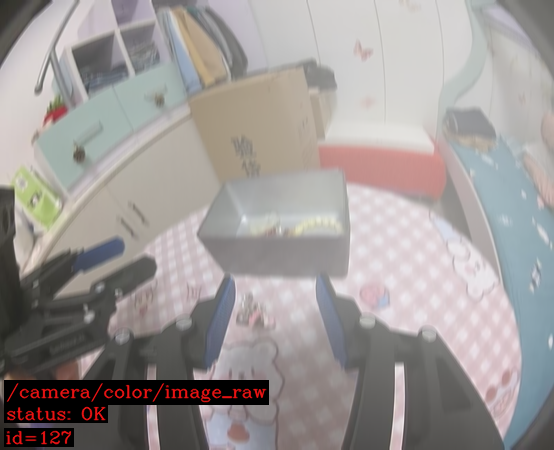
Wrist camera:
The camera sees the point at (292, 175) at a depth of 0.24 meters.
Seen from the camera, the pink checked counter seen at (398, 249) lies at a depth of 0.21 meters.
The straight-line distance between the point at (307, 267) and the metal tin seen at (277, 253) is 0.03 meters.
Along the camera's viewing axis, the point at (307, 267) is 0.20 meters out.
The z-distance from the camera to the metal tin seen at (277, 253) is 0.19 meters.
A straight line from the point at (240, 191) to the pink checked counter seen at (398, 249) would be 0.20 meters long.
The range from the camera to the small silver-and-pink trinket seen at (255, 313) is 0.20 meters.
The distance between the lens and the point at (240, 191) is 0.27 meters.
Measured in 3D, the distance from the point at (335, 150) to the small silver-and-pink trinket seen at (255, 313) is 1.10 meters.
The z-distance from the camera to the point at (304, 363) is 0.16 meters.
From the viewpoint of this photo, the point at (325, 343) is 0.17 meters away.
